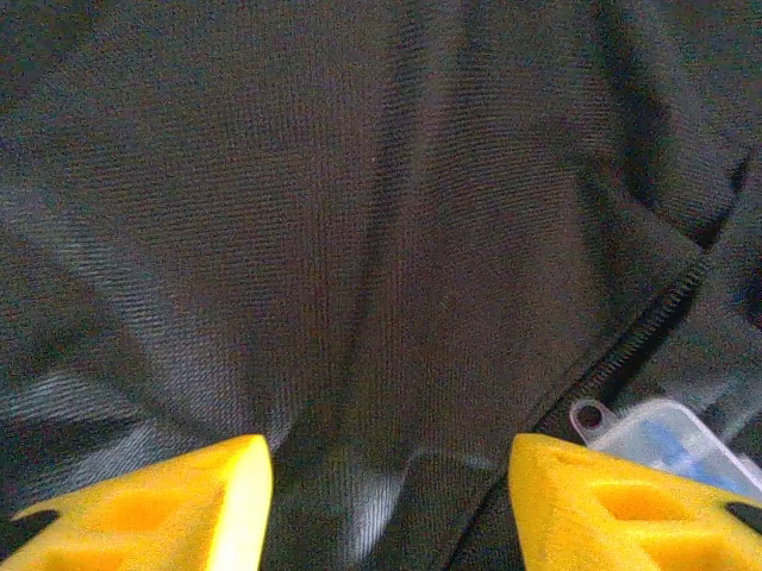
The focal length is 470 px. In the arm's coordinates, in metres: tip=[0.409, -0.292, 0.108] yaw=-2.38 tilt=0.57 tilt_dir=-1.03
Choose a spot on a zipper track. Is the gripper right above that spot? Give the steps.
Zipper track: pixel (604, 380)
Going straight down, the gripper lands at: (379, 432)
Offset right in the image ~ 0.060 m
Offset up in the image ~ 0.011 m
Image right, in the arm's axes = (cos(yaw), sin(yaw)) = (cos(-2.38), sin(-2.38)) = (-0.724, -0.690)
Image up, in the arm's axes = (-sin(yaw), cos(yaw)) = (0.690, -0.724)
Move = offset right * image right + offset up * image up = 0.060 * (-0.724, -0.690) + 0.011 * (0.690, -0.724) = (-0.036, -0.049) m
Target = tip + move = (0.409, -0.292) + (-0.036, -0.049) = (0.373, -0.341) m
Distance to move = sqrt((-0.036)**2 + (-0.049)**2) = 0.061 m
Lined up (within 0.02 m)? 0.061 >= 0.02, so no
